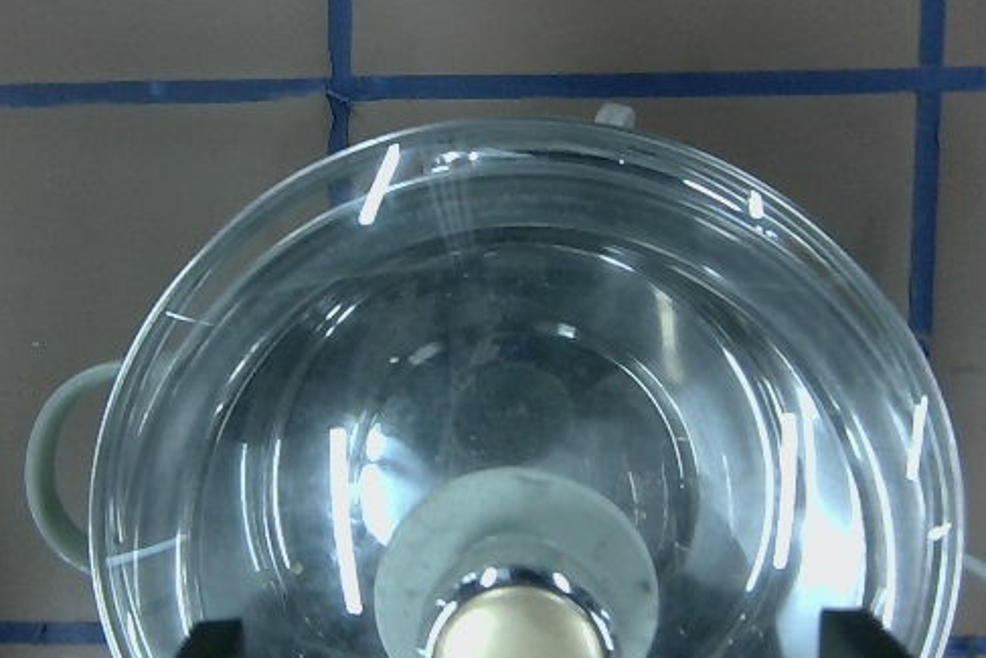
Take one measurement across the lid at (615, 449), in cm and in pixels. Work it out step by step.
Real size: about 23.7 cm
Edges: (98, 449), (954, 449)
Size in pixels = 954 - 98 = 856 px
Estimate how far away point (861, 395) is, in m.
0.258
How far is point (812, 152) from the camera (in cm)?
38.3
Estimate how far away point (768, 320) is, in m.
0.261
